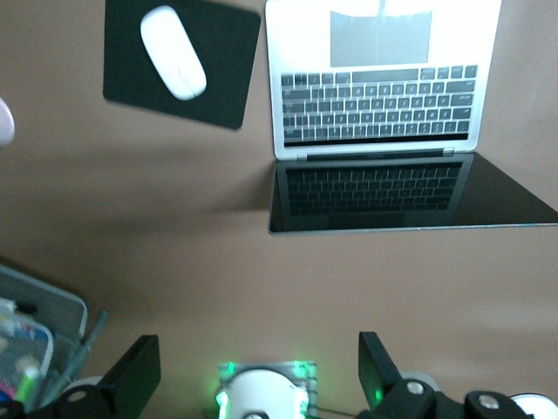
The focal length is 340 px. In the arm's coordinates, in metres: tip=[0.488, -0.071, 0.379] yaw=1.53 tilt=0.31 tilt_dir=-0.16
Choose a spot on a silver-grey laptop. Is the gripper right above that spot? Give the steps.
Silver-grey laptop: at (372, 76)
Where the gripper would land: (283, 158)
Offset right in the picture ~ 0.127 m
Offset up in the picture ~ 0.114 m
Picture right, in the arm's axes = (cos(yaw), sin(yaw)) = (cos(1.53), sin(1.53)) = (0.041, 0.999)
Picture up, in the arm's axes = (-sin(yaw), cos(yaw)) = (-0.999, 0.041)
Move = offset right * picture right + offset up * picture up = 0.127 * (0.041, 0.999) + 0.114 * (-0.999, 0.041) = (-0.109, 0.132) m
Goal = tip + move = (0.488, -0.071) + (-0.109, 0.132) = (0.379, 0.061) m
Distance to move = sqrt((-0.109)**2 + 0.132**2) = 0.171 m
Lined up (within 0.02 m)? 0.171 >= 0.02, so no
